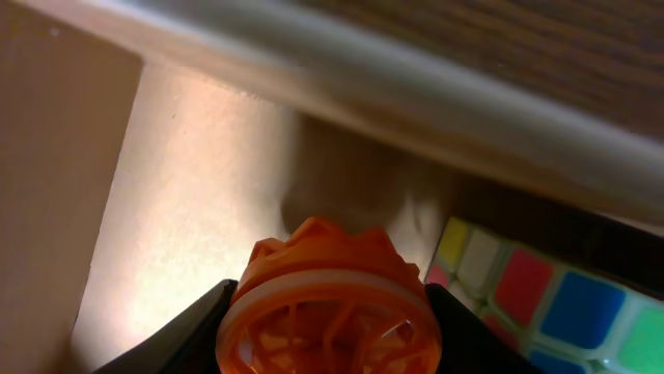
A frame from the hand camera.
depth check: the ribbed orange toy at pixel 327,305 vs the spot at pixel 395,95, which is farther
The spot at pixel 395,95
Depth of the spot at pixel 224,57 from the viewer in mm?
118 mm
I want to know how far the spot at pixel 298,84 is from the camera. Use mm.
120 mm
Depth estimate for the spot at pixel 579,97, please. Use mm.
124 mm
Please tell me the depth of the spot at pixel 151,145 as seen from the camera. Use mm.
121 mm
